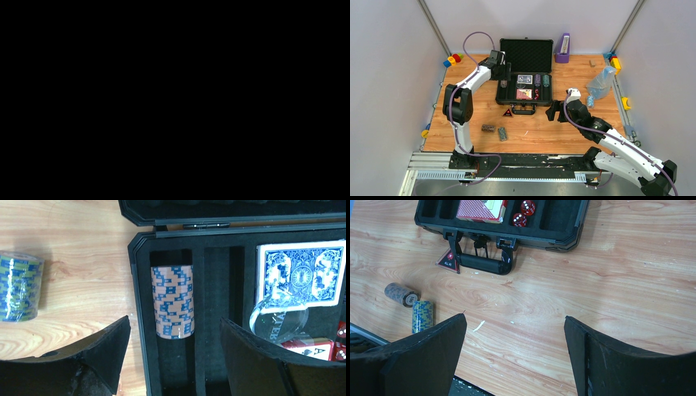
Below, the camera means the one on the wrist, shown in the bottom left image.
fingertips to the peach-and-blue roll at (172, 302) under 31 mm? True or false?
true

